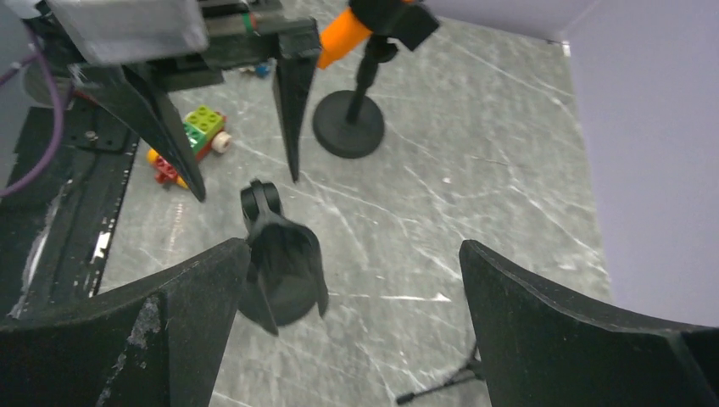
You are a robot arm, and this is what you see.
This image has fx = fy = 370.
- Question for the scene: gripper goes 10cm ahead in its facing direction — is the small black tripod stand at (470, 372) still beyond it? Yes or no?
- no
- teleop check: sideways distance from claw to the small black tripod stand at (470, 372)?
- Close to 14.2cm to the right.
